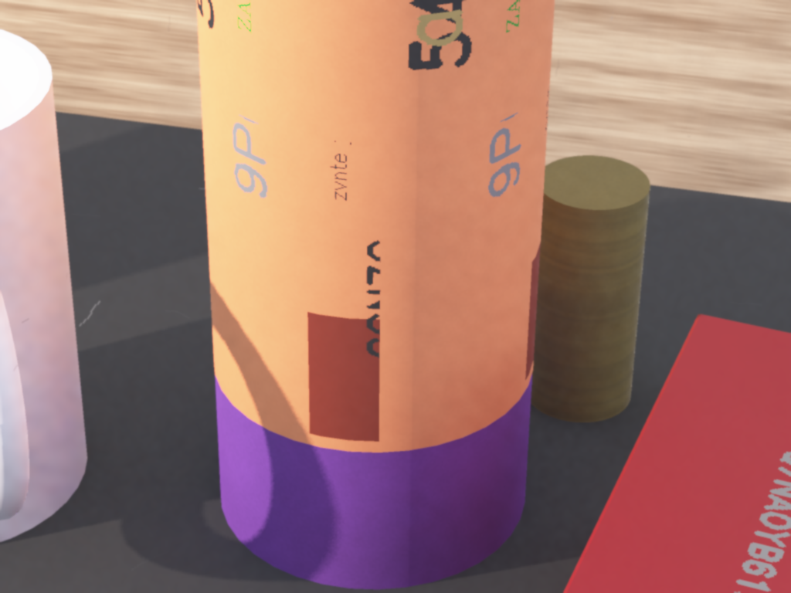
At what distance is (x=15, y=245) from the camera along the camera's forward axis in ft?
1.416

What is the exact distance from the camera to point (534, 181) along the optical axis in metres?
0.421

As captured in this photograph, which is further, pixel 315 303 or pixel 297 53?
pixel 315 303

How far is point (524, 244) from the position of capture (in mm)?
425

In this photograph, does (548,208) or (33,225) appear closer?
(33,225)

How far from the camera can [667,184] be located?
2.937 ft

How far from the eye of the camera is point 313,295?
16.22 inches

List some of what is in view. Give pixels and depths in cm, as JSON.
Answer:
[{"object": "cylinder", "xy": [589, 286], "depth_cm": 48.7}]

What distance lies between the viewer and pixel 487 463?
447 millimetres

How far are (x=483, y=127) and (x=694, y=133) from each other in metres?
0.498

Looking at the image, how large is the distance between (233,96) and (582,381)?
146mm

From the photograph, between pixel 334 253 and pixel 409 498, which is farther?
pixel 409 498

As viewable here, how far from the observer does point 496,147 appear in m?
0.401

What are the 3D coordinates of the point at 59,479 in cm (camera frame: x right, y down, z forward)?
(-8.2, 4.5, 47.3)

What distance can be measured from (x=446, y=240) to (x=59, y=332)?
106 millimetres

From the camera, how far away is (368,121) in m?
0.387

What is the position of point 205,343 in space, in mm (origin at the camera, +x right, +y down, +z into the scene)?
(-53, 13, 539)

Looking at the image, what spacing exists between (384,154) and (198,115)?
21.85 inches
